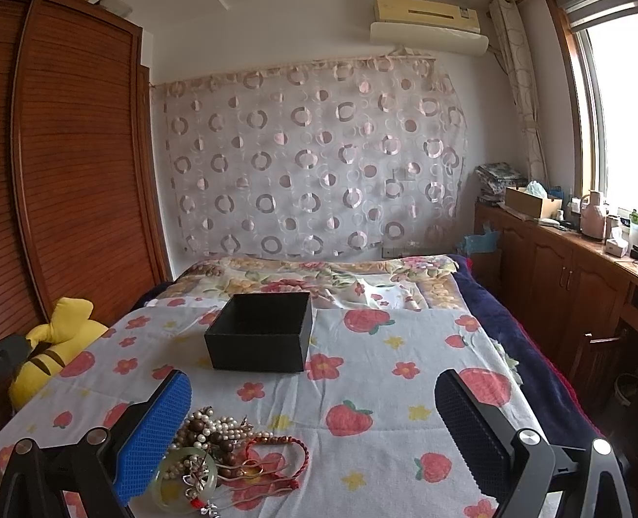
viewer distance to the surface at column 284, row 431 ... 0.27 m
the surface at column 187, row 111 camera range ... 1.99 m
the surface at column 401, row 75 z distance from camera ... 1.84 m
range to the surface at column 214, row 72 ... 1.89 m
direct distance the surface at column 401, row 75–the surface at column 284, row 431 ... 2.28 m
